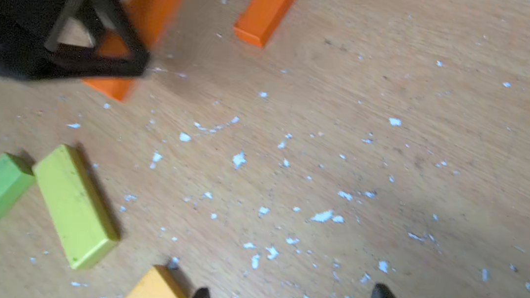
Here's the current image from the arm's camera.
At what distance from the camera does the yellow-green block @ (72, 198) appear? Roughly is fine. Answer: Depth: 24 centimeters.
